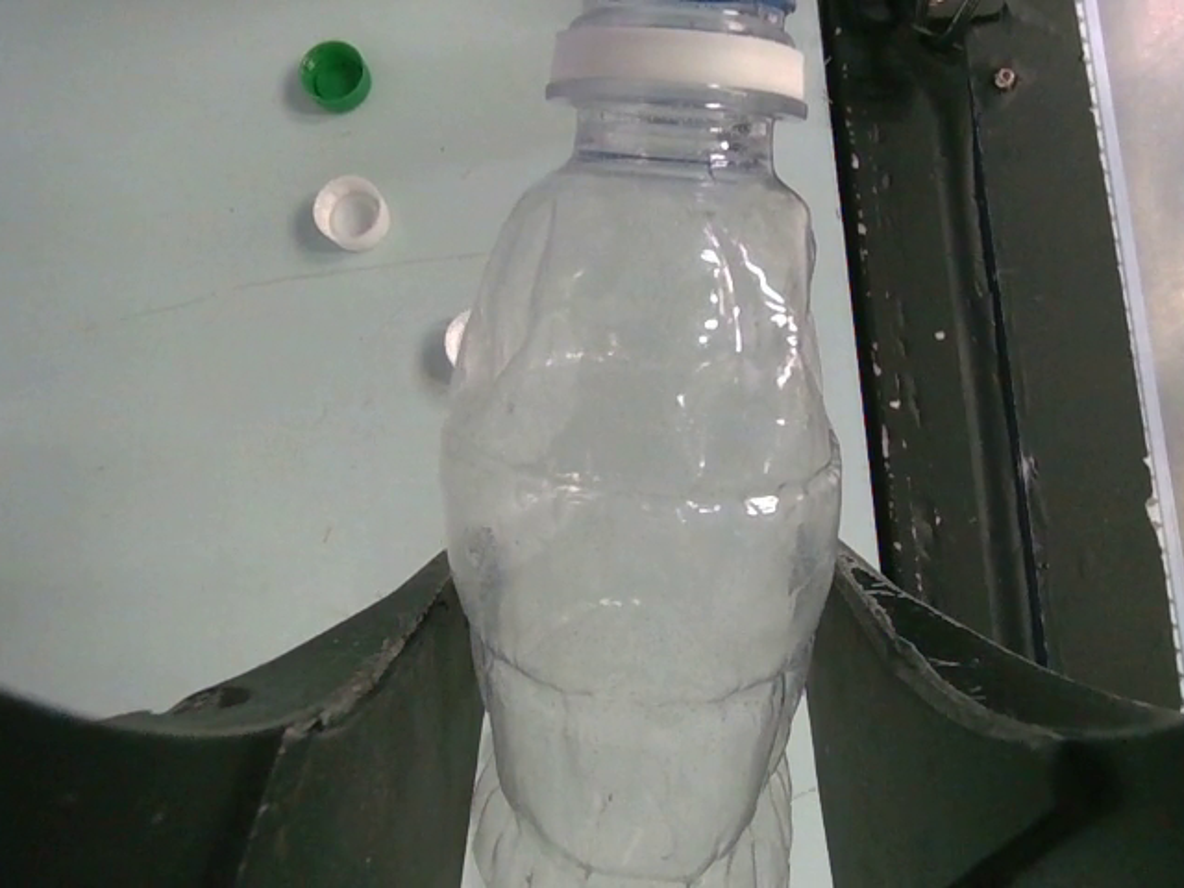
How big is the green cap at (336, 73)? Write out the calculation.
Physical size ≈ 3.0 cm
Opposite edges: (313, 98), (358, 52)
Apparent size = √((358 - 313)² + (98 - 52)²) = 64 px
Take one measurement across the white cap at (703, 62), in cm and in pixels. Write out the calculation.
Physical size ≈ 2.8 cm
Opposite edges: (555, 52), (804, 69)
Apparent size = √((804 - 555)² + (69 - 52)²) = 250 px
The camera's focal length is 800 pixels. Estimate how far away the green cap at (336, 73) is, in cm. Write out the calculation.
Distance = focal length × physical size / apparent size = 800 × 3.0 / 64 = 37.5 cm
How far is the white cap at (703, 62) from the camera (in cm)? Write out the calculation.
Distance = focal length × physical size / apparent size = 800 × 2.8 / 250 = 9.0 cm
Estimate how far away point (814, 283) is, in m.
0.37
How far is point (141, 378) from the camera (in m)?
0.36
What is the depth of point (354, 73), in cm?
37.3
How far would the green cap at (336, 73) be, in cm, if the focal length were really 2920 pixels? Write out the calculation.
Distance = focal length × physical size / apparent size = 2920 × 3.0 / 64 = 136.9 cm
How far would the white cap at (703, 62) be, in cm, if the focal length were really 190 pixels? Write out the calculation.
Distance = focal length × physical size / apparent size = 190 × 2.8 / 250 = 2.1 cm
